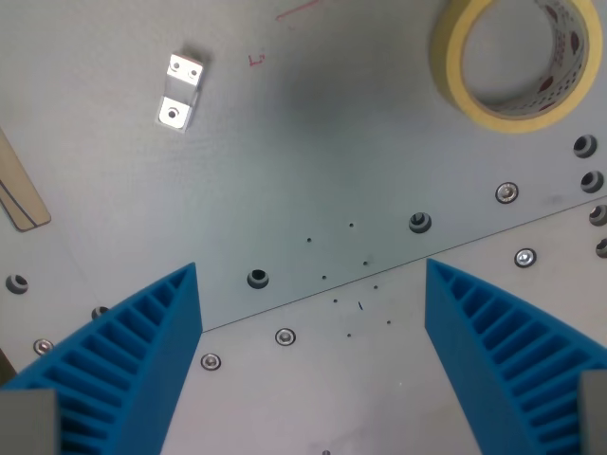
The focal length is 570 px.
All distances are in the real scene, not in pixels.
From the spot at pixel (x=337, y=57) to the spot at pixel (x=275, y=279) it is 7 inches.
Seen from the camera, of the spot at pixel (x=52, y=304) and the spot at pixel (x=337, y=57) the further one is the spot at pixel (x=52, y=304).
The spot at pixel (x=434, y=213) is at a depth of 18 inches.
